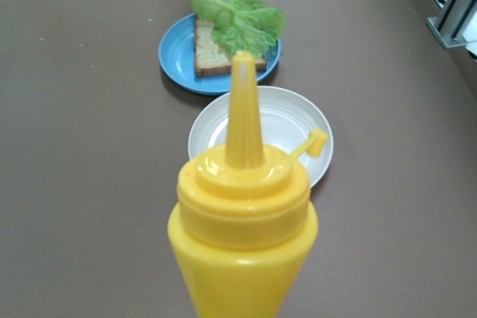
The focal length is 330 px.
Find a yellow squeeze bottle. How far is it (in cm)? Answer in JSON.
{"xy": [243, 225], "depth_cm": 7.8}
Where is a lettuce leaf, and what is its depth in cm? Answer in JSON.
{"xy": [248, 25], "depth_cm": 52.0}
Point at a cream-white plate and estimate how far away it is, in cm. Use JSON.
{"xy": [289, 116], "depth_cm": 48.2}
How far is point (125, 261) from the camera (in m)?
0.397
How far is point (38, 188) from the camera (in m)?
0.442
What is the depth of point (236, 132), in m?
0.081
